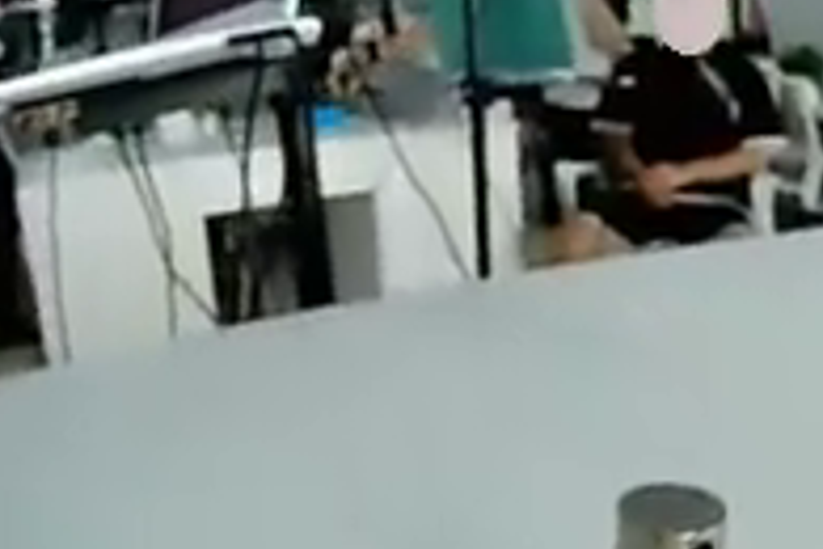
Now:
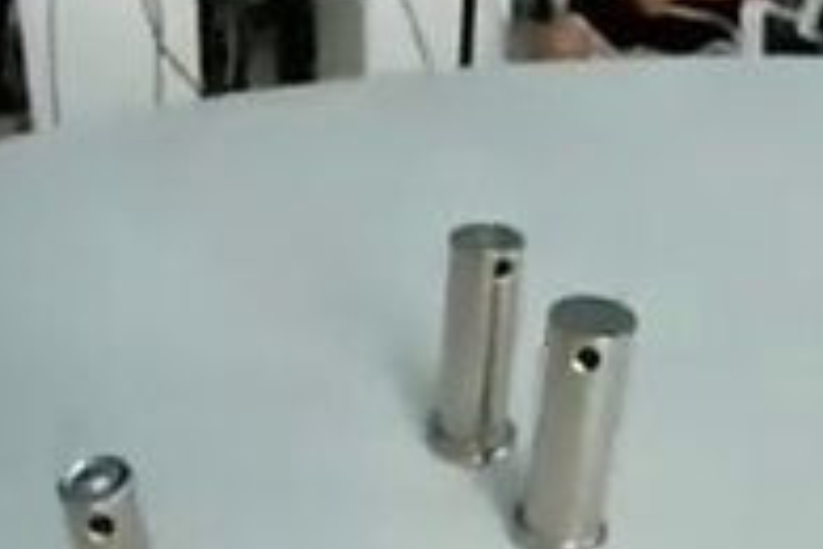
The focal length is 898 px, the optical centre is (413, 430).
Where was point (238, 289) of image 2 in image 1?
out of view
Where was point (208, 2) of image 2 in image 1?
[218, 226]
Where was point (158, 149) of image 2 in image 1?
[181, 380]
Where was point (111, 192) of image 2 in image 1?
[123, 443]
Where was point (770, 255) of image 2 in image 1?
out of view
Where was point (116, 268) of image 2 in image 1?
[132, 544]
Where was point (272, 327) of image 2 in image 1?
out of view
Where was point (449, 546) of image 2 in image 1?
out of view
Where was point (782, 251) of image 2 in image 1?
out of view
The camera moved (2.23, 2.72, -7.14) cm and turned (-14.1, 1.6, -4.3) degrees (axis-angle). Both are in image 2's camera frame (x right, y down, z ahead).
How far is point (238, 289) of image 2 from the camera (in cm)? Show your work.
Same point in image 1: out of view, so can't triangulate
Depth by eye ~ 33.0 cm
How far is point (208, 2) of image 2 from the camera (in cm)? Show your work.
Same point in image 1: (218, 226)
Lens distortion: too large to triangulate
Depth by eye ~ 188.4 cm
